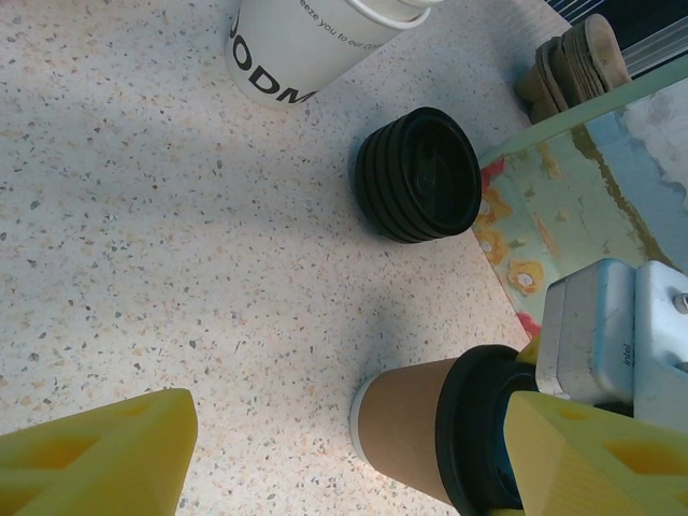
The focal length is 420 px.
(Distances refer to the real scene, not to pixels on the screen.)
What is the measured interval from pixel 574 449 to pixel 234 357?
7.48 inches

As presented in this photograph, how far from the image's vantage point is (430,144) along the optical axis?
0.303 metres

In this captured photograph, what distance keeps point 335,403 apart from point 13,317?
6.78 inches

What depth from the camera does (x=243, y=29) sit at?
0.235 m

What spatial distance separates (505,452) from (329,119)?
241mm

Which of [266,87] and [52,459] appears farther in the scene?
[266,87]

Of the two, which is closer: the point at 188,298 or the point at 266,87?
the point at 188,298

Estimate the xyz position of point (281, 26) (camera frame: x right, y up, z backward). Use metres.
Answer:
(-0.032, 0.119, -0.213)

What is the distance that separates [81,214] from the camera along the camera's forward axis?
198 mm

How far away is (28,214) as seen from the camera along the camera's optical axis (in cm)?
18.5

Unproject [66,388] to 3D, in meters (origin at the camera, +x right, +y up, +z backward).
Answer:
(-0.121, -0.057, -0.180)

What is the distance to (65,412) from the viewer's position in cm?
17.8

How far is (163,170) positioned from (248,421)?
0.144 meters

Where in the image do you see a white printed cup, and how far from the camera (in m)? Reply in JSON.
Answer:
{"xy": [306, 43], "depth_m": 0.216}

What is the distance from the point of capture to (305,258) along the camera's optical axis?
0.270m

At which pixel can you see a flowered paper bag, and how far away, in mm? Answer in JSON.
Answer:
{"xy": [559, 215], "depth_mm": 331}

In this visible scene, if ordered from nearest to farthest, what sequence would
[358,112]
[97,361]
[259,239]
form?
[97,361] → [259,239] → [358,112]

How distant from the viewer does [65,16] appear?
0.213 meters

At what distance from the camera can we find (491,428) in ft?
0.597
